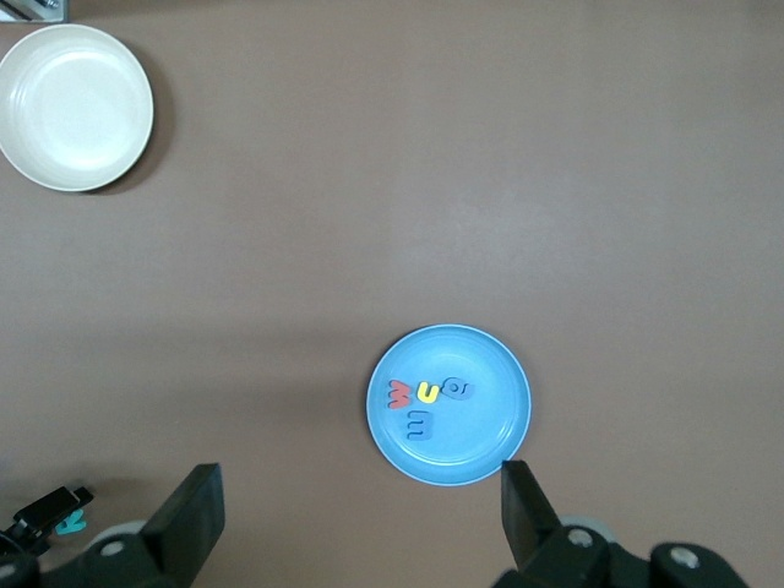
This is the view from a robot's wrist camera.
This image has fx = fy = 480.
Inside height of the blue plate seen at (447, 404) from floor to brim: 1.7 centimeters
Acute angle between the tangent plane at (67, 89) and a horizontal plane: 2 degrees
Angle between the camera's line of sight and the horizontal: 88 degrees
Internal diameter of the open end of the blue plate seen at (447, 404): 18.6 centimeters
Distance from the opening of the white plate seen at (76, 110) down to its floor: 1.5 centimeters
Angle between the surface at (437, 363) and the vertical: 89 degrees
